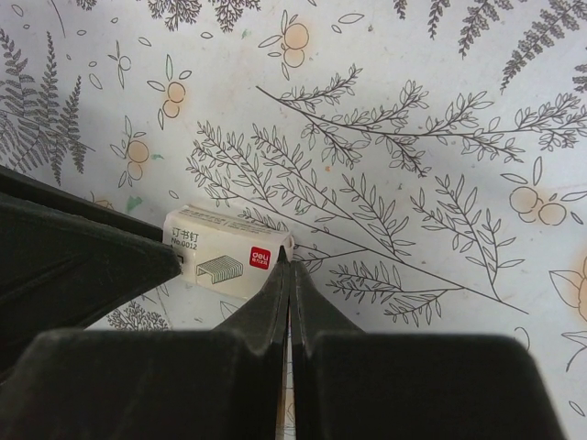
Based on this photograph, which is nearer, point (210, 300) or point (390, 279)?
point (390, 279)

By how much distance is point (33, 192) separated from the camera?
0.13 metres

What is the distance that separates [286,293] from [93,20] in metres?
0.16

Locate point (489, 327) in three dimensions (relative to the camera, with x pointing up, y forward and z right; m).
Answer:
(-0.041, 0.140, 0.077)

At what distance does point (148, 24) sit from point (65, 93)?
62 mm

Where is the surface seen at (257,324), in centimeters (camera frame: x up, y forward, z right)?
(-2.3, 8.3, -0.8)

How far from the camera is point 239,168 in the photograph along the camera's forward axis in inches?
6.35

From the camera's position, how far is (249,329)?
7.9cm

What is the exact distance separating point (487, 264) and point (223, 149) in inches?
4.68

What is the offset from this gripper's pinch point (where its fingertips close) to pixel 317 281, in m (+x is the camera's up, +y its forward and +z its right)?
(-0.007, 0.011, 0.012)

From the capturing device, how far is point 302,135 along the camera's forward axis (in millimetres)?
149

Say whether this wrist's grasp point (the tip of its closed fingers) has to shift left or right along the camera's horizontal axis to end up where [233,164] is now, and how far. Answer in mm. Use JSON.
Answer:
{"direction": "left", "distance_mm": 26}

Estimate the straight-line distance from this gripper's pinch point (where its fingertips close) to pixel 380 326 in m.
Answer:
0.05

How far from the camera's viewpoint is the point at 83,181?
19.4cm

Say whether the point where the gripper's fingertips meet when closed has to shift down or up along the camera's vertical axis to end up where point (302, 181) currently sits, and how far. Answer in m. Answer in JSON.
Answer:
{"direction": "up", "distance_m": 0.037}

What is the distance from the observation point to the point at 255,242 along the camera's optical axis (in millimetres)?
146

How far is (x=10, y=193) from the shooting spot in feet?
0.41

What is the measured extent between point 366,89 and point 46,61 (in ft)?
0.55

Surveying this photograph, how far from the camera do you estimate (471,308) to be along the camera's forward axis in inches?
5.55

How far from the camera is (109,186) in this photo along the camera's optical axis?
7.42 inches

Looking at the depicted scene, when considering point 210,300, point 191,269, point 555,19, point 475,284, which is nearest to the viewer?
point 555,19

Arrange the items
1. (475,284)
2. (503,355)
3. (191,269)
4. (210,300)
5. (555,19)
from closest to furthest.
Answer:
1. (503,355)
2. (555,19)
3. (475,284)
4. (191,269)
5. (210,300)

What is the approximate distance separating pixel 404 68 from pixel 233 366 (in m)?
0.13

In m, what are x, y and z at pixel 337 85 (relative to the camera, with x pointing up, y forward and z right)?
(0.054, 0.140, 0.017)

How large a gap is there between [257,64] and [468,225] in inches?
4.17
